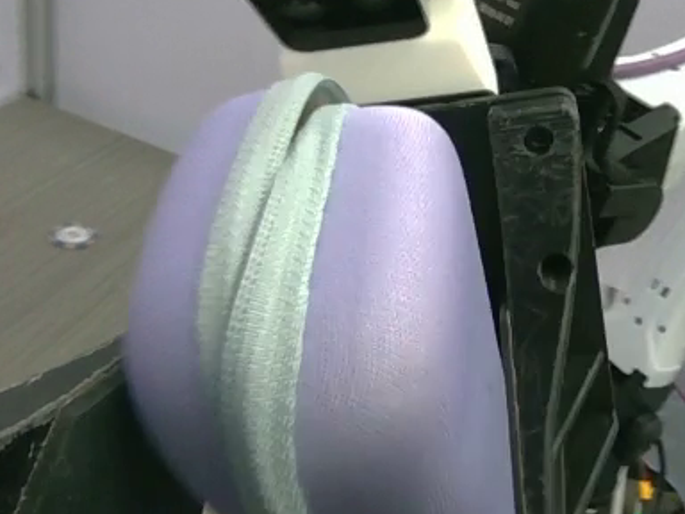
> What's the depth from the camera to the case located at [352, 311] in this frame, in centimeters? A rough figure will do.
9 cm from the camera.
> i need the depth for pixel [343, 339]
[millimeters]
The depth is 90 mm.
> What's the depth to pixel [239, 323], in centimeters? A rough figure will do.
About 9 cm.
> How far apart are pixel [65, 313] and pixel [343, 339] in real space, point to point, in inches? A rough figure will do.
It comes to 27 in.
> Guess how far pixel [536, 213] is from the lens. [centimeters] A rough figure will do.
Around 19 cm.
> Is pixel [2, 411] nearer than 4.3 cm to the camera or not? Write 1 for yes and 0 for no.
0
